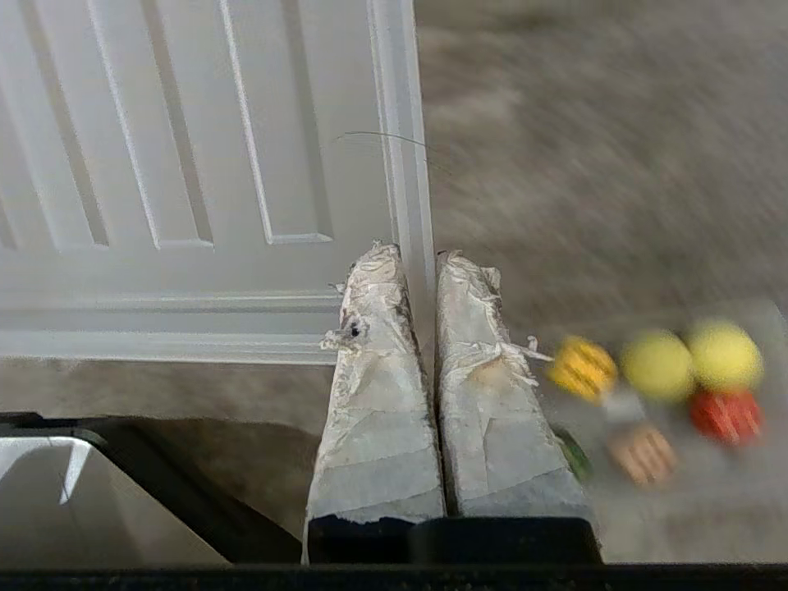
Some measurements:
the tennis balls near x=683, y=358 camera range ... 21.3 in.
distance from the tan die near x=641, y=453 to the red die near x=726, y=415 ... 3.7 in.
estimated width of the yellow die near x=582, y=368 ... 2.6 in.
